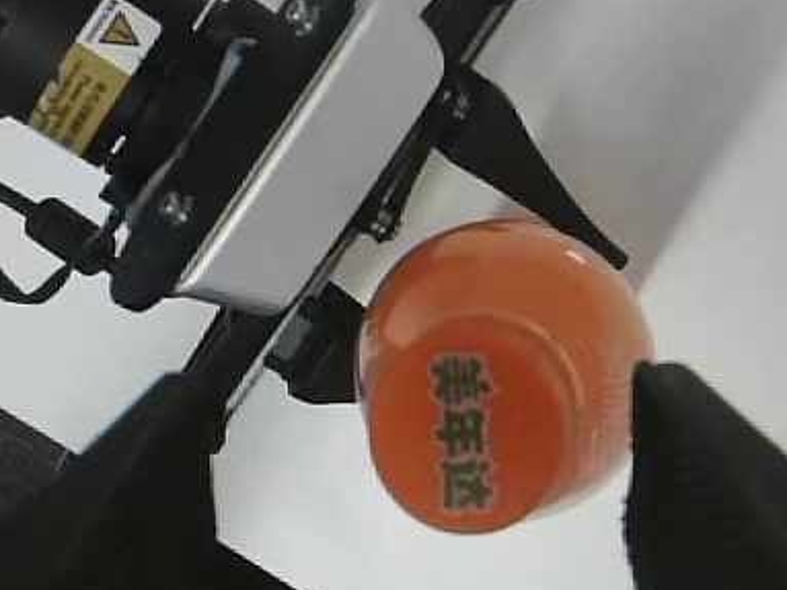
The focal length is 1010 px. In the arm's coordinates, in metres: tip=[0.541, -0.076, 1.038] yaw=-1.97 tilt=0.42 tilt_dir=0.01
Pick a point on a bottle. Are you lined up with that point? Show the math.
Bottle: at (502, 340)
Going straight down, the gripper lands at: (443, 414)
Error right in the image ≈ 0.008 m
Error up in the image ≈ 0.010 m
Image right, in the arm's axes = (cos(yaw), sin(yaw)) = (cos(-1.97), sin(-1.97)) = (-0.389, -0.921)
Image up, in the arm's axes = (-sin(yaw), cos(yaw)) = (0.921, -0.389)
Move = error right × image right + error up × image up = 0.008 × (-0.389, -0.921) + 0.010 × (0.921, -0.389) = (0.006, -0.011) m
Goal = tip + move = (0.541, -0.076) + (0.006, -0.011) = (0.547, -0.087) m
Distance to move = √(0.006² + (-0.011)²) = 0.013 m
Lined up (within 0.02 m)? 0.013 < 0.02, so yes
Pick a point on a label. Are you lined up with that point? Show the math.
Label: at (120, 35)
Going straight down, the gripper lands at: (443, 414)
Error right in the image ≈ -0.090 m
Error up in the image ≈ 0.069 m
Image right, in the arm's axes = (cos(yaw), sin(yaw)) = (cos(-1.97), sin(-1.97)) = (-0.389, -0.921)
Image up, in the arm's axes = (-sin(yaw), cos(yaw)) = (0.921, -0.389)
Move = error right × image right + error up × image up = -0.090 × (-0.389, -0.921) + 0.069 × (0.921, -0.389) = (0.099, 0.056) m
Goal = tip + move = (0.541, -0.076) + (0.099, 0.056) = (0.640, -0.020) m
Distance to move = √(0.099² + 0.056²) = 0.114 m
Lined up (within 0.02 m)? 0.114 ≥ 0.02, so no
